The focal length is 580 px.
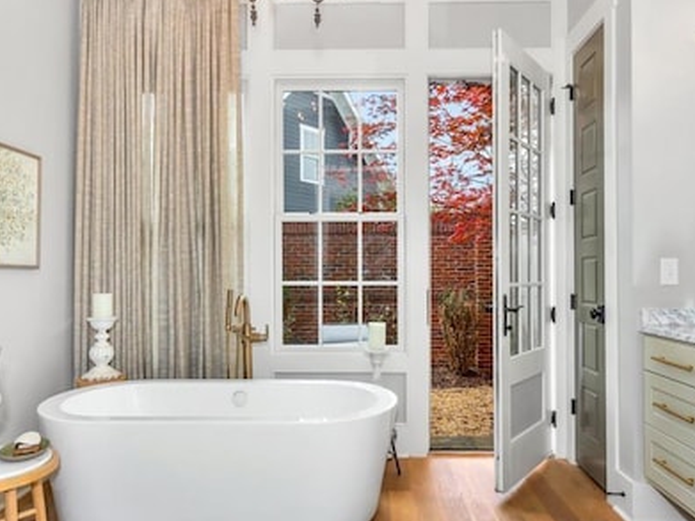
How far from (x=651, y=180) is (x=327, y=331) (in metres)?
1.95

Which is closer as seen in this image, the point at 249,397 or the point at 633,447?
the point at 633,447

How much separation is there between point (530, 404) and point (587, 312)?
0.59 metres

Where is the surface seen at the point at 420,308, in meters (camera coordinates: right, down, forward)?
(0.44, 0.29, 3.43)

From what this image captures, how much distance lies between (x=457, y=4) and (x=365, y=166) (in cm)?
110

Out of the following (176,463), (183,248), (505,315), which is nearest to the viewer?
(176,463)

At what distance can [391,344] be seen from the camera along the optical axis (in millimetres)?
3567

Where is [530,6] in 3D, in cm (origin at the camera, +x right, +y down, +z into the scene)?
(109, -151, 340)

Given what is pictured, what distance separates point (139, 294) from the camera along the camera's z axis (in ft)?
10.8

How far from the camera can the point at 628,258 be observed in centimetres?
258

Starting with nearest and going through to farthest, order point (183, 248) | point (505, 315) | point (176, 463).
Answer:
point (176, 463)
point (505, 315)
point (183, 248)

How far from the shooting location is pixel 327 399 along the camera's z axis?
299 centimetres

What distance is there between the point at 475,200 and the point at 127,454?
12.9ft

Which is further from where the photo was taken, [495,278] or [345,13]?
[345,13]

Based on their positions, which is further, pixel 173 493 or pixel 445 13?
pixel 445 13

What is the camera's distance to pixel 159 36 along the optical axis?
3.31 m

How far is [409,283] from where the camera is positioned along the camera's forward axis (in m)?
3.43

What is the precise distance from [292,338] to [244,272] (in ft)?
1.63

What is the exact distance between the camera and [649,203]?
8.30ft

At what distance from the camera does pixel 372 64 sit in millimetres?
3436

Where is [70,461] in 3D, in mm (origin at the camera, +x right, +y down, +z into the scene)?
(-1094, 795, 2329)

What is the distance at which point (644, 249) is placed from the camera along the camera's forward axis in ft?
8.30

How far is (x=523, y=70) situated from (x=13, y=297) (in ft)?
9.25
